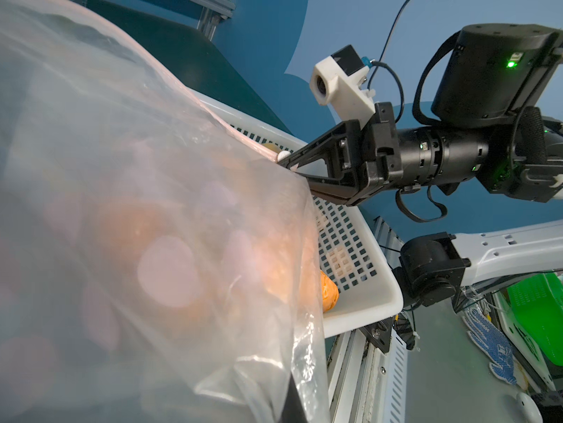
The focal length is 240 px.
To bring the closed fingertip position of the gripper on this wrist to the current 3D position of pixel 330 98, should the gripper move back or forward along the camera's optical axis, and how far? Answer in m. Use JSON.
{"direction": "forward", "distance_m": 0.153}

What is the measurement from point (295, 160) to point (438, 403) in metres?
0.46

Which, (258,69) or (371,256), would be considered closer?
(371,256)

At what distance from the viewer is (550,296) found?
0.69m

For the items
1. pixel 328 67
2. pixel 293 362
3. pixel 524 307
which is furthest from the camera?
pixel 524 307

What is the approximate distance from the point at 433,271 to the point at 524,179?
170 mm

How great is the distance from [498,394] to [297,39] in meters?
0.92

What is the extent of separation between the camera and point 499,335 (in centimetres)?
67.0

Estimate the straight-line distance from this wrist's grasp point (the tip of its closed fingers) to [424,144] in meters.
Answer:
0.21

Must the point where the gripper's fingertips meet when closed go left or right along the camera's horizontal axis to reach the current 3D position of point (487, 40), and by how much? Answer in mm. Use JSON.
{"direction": "right", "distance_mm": 148}

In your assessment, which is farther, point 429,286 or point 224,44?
point 224,44

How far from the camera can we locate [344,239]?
364 mm

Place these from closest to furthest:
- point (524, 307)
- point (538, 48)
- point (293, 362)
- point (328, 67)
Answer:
point (293, 362), point (538, 48), point (328, 67), point (524, 307)

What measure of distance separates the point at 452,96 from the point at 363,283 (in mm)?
218

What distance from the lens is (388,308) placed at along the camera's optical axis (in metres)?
0.27

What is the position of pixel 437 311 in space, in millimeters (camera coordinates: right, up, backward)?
(379, -228, -571)

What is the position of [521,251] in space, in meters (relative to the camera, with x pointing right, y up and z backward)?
(0.328, -0.051, -0.329)

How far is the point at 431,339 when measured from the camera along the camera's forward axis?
0.49 m

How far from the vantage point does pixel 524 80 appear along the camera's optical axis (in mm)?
184

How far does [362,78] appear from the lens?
236mm

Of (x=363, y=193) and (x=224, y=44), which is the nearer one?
(x=363, y=193)

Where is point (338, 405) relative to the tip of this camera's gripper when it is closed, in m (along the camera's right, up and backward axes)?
(0.072, -0.165, -0.183)

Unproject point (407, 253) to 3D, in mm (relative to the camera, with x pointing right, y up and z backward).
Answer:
(205, -66, -389)

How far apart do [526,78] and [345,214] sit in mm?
226

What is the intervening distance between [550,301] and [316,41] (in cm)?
94.5

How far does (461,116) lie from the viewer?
0.682ft

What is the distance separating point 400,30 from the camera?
0.55m
